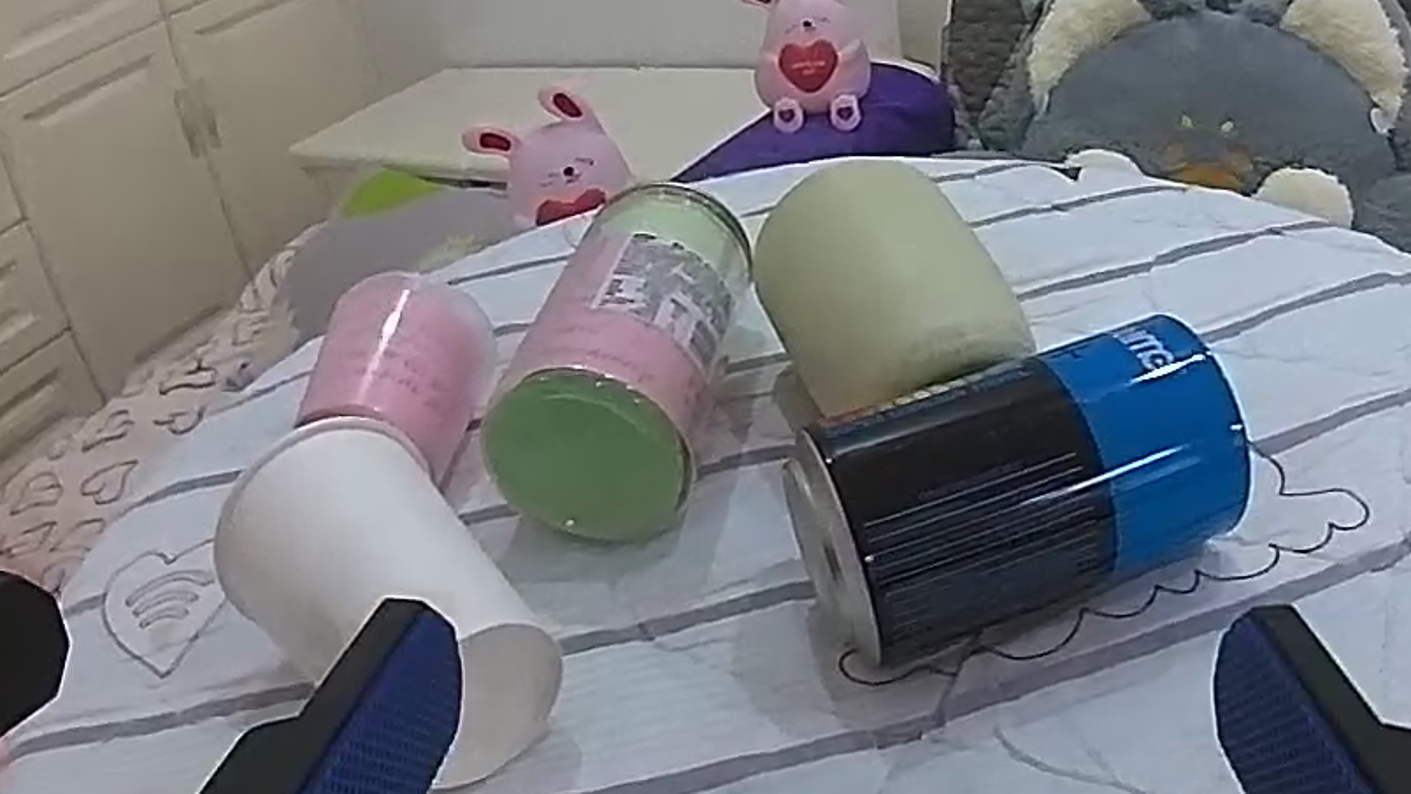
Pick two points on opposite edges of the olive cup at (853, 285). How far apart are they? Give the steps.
Actual size ≈ 7.7 cm
Endpoints: (767, 315), (981, 242)
Apparent size = √((981 - 767)² + (315 - 242)²) = 226 px
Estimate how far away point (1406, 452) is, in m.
0.308
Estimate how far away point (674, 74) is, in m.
1.621
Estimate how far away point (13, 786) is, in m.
0.244
